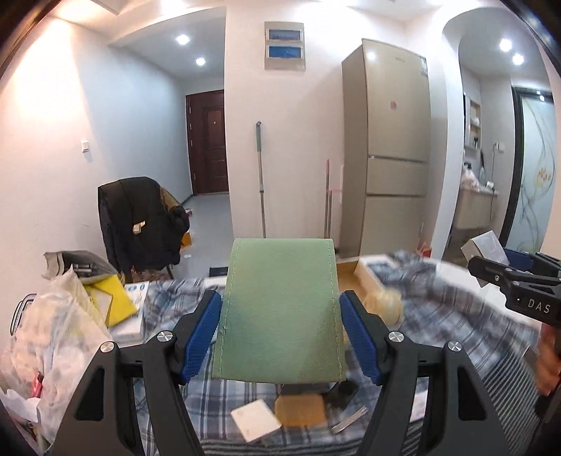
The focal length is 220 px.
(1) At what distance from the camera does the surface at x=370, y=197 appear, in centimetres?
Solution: 128.7 cm.
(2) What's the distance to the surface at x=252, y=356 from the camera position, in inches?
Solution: 3.9 in.
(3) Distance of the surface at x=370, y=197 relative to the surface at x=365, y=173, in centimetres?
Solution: 16.1 cm.
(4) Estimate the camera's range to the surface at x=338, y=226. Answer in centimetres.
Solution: 186.1 cm.
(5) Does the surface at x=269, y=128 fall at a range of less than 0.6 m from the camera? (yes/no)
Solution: No.
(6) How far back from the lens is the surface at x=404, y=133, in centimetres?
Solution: 110.1 cm.
